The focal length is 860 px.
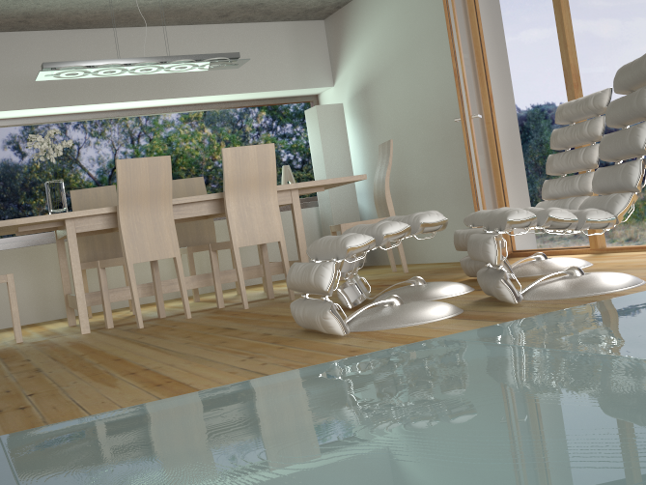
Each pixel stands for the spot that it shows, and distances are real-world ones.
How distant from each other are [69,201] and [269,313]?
3.59 m

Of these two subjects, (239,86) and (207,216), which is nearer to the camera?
(207,216)

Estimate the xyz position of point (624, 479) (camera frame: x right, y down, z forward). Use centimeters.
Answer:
(45, 35, 128)

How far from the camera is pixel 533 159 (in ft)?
65.0

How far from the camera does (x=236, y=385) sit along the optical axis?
8.57 feet

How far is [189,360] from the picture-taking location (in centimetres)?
335

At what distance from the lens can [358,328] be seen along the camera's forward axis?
347cm

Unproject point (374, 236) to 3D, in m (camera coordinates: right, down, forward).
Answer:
(0.21, -0.03, 3.44)

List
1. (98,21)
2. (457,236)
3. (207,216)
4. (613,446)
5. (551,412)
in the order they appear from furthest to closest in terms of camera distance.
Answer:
(98,21) > (207,216) > (457,236) > (551,412) > (613,446)

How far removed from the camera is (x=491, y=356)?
2.45m

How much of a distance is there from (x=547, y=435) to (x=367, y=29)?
644 cm

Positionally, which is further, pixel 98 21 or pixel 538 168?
pixel 538 168

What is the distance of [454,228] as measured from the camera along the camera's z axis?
681cm

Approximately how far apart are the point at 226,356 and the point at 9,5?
4329 mm

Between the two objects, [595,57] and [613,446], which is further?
[595,57]

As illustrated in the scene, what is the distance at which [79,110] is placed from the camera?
7.62 meters

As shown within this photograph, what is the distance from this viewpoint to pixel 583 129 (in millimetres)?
4832

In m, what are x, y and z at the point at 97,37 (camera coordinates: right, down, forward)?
(-1.98, -1.80, 7.46)

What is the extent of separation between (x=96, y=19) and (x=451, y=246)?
139 inches

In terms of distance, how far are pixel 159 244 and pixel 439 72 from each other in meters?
2.73

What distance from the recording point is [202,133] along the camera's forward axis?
826 cm

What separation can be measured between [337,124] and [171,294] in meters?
2.16

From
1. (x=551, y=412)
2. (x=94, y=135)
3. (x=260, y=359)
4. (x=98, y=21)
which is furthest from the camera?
(x=94, y=135)
